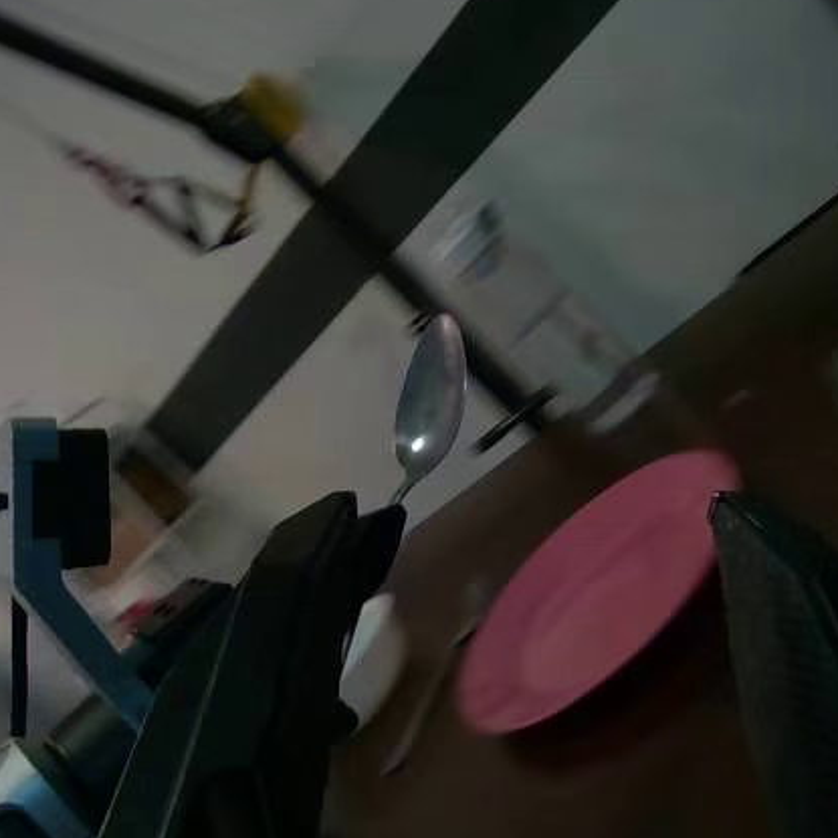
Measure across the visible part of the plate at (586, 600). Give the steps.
Physical size ≈ 20.7 cm
Opposite edges: (466, 721), (729, 458)
Size in the image = √((729 - 466)² + (721 - 458)²) = 372 px
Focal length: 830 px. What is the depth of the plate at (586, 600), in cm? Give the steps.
Distance = focal length × physical size / size in the image = 830 × 20.7 / 372 = 46.2 cm
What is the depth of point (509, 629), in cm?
51.8
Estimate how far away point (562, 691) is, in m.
0.407
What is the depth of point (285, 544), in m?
0.093
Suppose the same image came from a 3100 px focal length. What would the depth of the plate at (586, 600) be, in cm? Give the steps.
Distance = focal length × physical size / size in the image = 3100 × 20.7 / 372 = 172.5 cm
